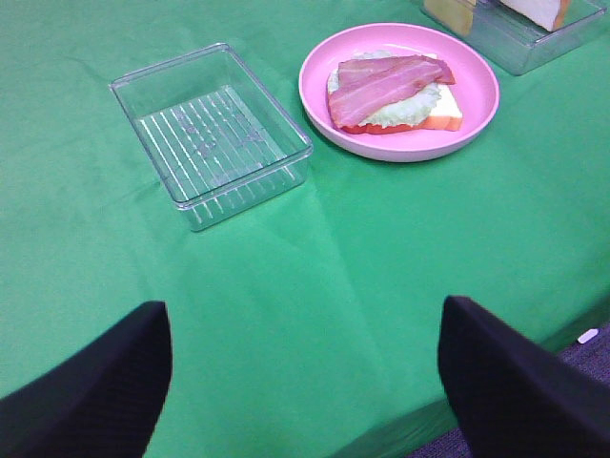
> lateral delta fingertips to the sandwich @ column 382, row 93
88 millimeters right
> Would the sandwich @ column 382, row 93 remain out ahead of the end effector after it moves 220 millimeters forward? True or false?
true
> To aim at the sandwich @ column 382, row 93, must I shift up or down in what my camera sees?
up
